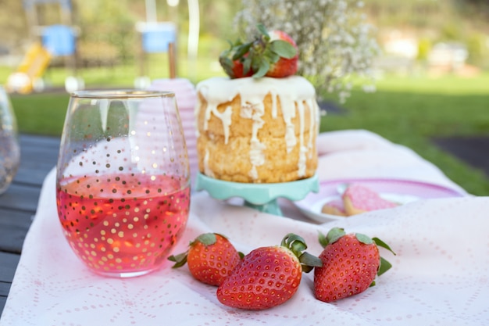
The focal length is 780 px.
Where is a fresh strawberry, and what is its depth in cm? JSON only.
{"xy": [267, 275], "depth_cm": 49.2}
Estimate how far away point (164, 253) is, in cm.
55.3
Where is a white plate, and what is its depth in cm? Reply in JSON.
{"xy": [377, 185], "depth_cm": 73.6}
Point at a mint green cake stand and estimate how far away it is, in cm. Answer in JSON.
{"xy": [258, 191], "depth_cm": 62.5}
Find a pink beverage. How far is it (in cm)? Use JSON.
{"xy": [123, 220], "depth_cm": 52.3}
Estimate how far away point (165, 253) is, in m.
0.555
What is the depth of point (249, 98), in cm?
61.9
